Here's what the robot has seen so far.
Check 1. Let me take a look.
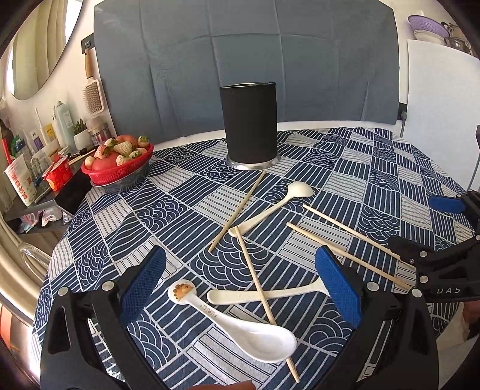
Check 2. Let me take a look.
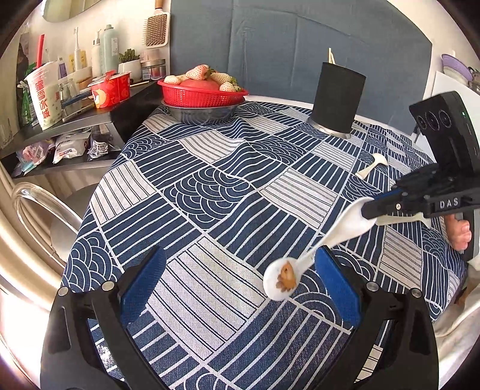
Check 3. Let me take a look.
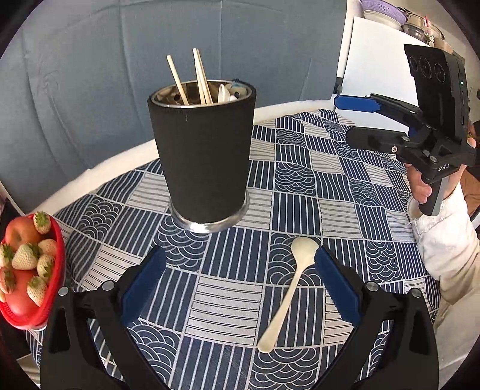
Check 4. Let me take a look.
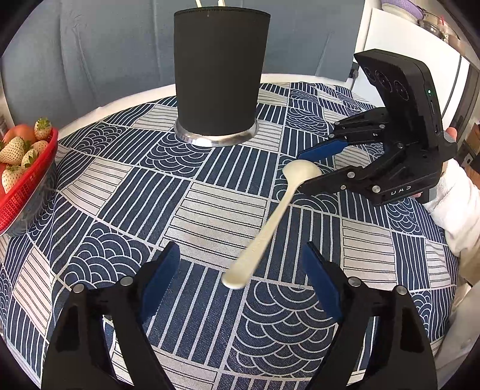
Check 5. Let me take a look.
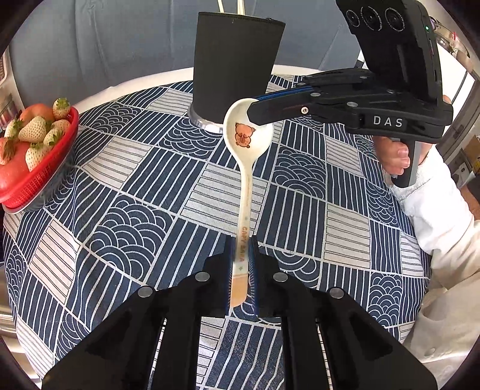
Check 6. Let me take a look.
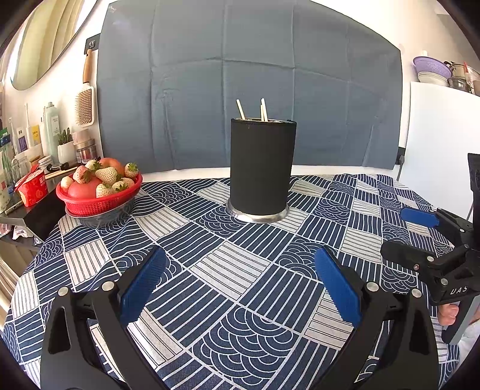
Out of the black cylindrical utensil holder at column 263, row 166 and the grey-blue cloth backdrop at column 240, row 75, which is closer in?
The black cylindrical utensil holder.

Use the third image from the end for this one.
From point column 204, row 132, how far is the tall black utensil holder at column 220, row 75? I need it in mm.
Around 70 mm.

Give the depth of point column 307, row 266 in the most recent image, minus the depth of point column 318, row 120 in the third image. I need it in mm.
-284 mm.

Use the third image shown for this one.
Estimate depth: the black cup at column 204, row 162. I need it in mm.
Around 161 mm.

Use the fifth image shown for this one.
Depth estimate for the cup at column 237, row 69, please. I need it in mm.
Around 171 mm.

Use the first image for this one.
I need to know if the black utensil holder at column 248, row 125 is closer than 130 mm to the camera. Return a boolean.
False

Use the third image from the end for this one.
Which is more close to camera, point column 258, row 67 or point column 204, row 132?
Point column 258, row 67.

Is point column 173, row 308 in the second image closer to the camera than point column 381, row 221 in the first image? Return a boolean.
True

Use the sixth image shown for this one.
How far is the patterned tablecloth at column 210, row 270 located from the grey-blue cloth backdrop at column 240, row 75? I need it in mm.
Around 457 mm.

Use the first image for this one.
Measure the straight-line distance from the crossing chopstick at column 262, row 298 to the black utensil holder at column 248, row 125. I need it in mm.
Around 267 mm.

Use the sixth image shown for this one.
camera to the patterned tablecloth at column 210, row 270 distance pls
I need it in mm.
Around 205 mm.

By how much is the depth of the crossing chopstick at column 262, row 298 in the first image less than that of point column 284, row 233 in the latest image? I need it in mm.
121 mm.

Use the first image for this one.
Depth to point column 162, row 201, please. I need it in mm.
Around 302 mm.

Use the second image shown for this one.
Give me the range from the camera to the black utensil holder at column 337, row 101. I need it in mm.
Around 313 mm.

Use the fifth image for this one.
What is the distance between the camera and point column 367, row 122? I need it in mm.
Around 73 mm.

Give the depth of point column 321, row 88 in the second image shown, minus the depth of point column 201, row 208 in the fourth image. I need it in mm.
171 mm.

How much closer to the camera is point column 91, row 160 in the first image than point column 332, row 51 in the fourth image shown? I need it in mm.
176 mm.

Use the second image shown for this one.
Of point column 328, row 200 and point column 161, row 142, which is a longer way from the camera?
Point column 161, row 142.

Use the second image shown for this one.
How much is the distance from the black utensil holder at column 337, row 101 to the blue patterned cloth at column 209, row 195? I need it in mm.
Around 333 mm.

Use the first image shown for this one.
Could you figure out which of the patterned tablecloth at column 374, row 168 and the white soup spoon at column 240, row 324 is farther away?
The patterned tablecloth.

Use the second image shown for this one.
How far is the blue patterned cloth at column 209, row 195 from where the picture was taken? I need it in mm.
Around 183 mm.

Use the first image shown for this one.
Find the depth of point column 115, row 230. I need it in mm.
Around 248 mm.

